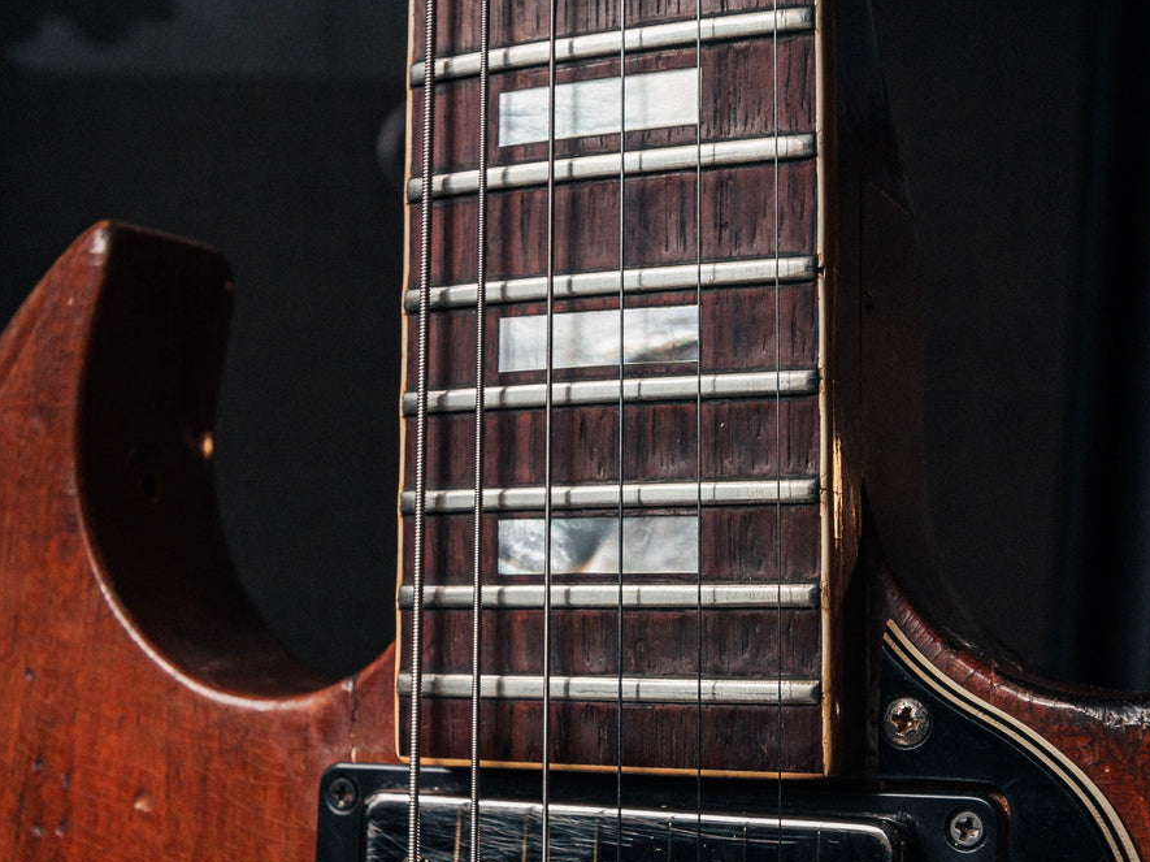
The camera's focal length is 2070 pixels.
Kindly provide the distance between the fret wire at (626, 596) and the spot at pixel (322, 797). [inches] 2.1
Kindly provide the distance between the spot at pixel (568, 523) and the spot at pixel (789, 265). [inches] 1.7
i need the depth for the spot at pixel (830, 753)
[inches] 10.2
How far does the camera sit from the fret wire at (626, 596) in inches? 10.7
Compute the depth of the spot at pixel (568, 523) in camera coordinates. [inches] 10.9
